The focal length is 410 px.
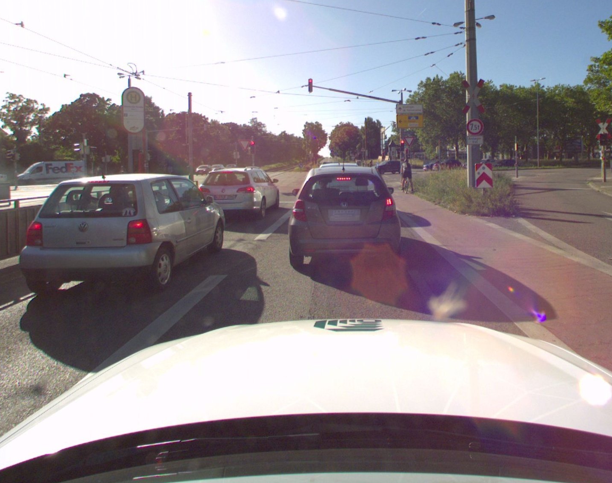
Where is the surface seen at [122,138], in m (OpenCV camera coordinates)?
(-28.36, -16.01, 65.44)

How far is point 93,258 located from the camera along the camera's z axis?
17.0ft

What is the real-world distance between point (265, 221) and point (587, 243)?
7592 mm

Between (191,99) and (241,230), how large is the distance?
6.70 meters

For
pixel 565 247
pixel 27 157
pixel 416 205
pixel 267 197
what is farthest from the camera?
pixel 27 157

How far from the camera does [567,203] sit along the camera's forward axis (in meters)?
14.4

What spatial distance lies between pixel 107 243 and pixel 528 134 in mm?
81555

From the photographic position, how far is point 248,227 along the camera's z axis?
10520mm

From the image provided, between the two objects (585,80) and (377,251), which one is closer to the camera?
(377,251)

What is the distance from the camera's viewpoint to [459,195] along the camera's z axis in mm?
13055

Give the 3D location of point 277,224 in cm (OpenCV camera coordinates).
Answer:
(-67, -46, 1067)

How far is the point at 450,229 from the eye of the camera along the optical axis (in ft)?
30.8

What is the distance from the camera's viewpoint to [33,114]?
68.0 metres

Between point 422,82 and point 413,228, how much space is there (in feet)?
230

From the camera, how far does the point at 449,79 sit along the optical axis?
6962 cm

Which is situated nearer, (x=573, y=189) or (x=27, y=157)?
(x=573, y=189)

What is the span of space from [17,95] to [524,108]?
85152 millimetres

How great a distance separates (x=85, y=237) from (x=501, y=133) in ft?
267

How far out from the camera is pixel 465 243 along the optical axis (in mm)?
7707

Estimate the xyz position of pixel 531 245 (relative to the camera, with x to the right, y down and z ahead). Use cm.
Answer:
(414, 8, 734)

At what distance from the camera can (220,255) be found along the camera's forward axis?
7.42m

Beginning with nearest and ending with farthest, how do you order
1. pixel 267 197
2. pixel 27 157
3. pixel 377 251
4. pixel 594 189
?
pixel 377 251
pixel 267 197
pixel 594 189
pixel 27 157
